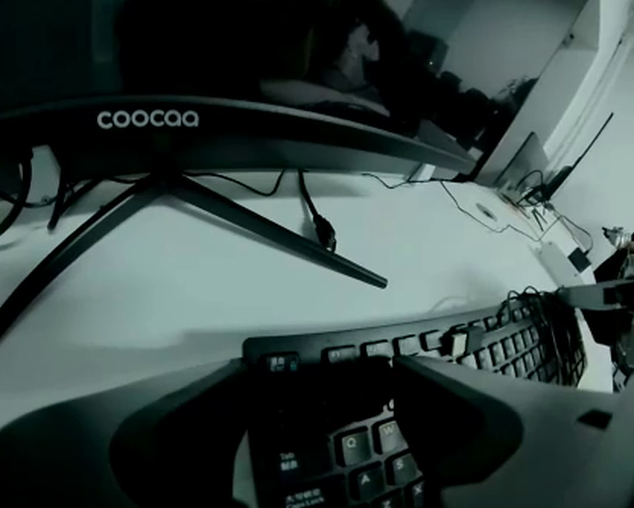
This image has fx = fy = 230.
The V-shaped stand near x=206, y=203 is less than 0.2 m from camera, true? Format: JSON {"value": true}
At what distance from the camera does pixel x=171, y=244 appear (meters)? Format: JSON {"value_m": 0.163}
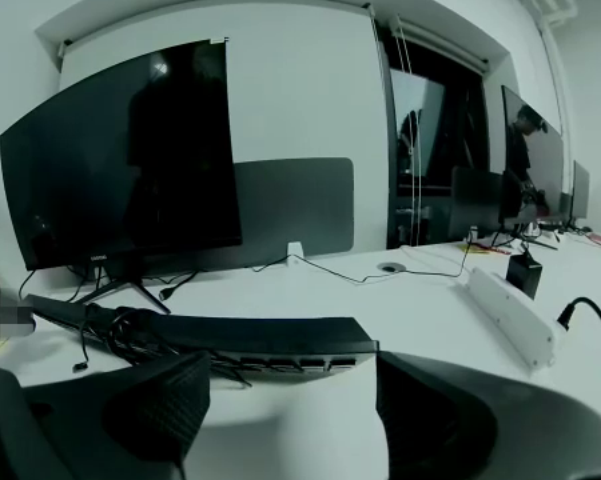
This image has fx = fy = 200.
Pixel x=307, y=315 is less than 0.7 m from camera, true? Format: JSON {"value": true}
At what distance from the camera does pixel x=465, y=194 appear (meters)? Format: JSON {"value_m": 0.573}
